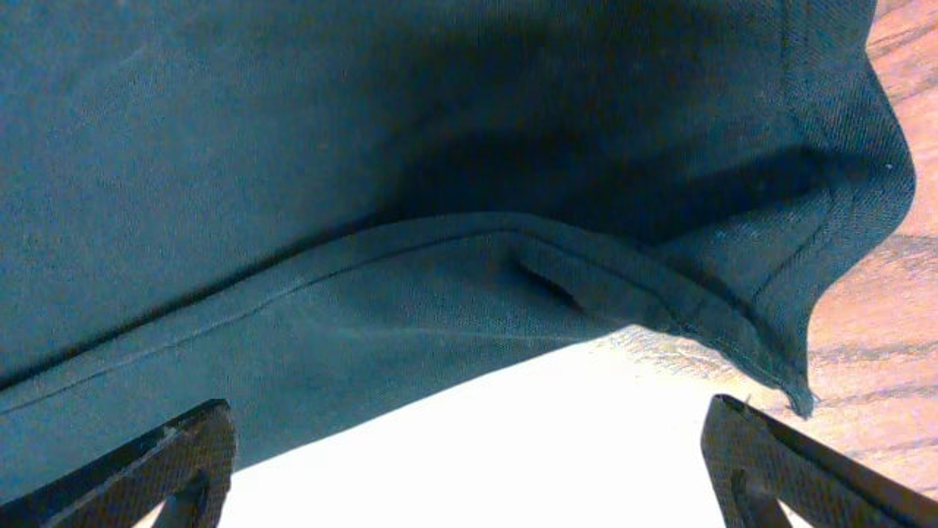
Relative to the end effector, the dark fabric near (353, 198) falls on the left.
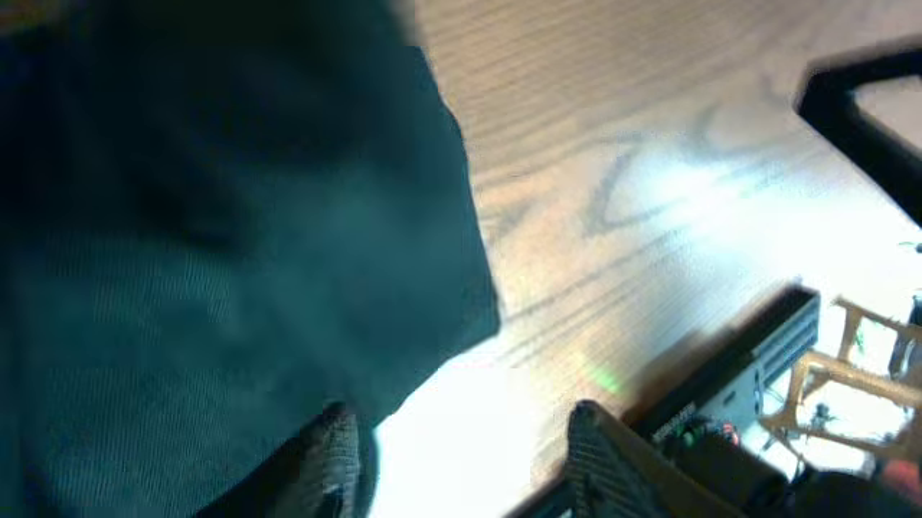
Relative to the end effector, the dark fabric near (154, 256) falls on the left.
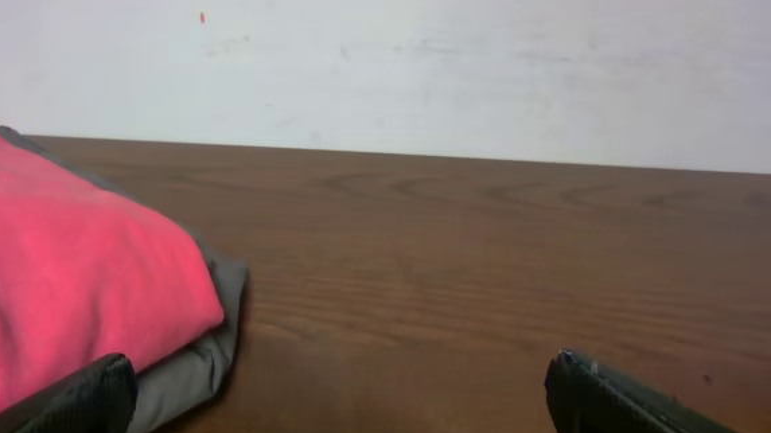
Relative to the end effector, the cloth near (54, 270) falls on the left.
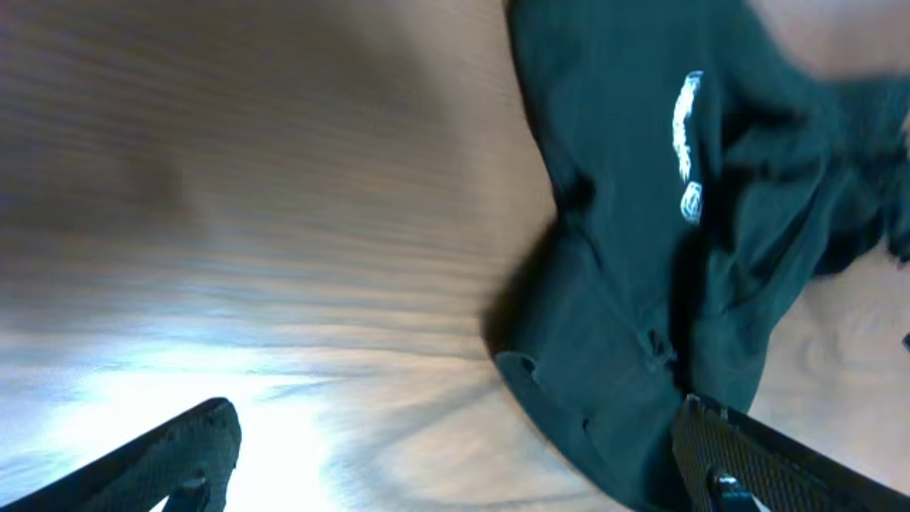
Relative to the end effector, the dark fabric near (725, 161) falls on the right.
